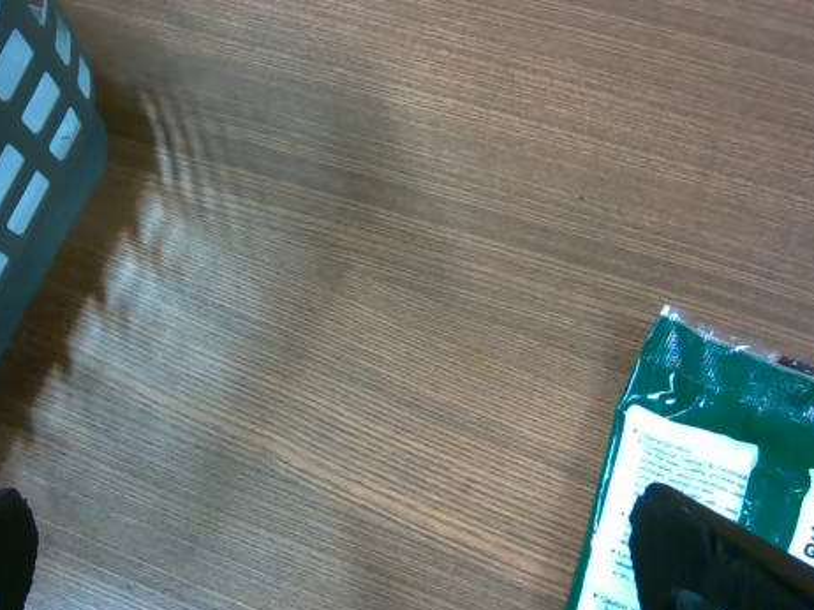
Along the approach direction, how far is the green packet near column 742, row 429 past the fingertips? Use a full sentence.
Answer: For the fingertips to be even with the green packet near column 742, row 429, the arm must advance 0.121 m.
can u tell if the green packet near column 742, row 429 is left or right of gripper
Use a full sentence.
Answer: From the hand's current position, the green packet near column 742, row 429 is to the right.
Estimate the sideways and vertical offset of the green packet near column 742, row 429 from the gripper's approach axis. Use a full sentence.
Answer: In the gripper's own frame, pointing the fingers straight at the green packet near column 742, row 429 calls for a shift of 0.169 m right and 0.072 m down.
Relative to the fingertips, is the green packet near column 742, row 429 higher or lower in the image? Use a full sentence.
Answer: The green packet near column 742, row 429 is higher in the image.
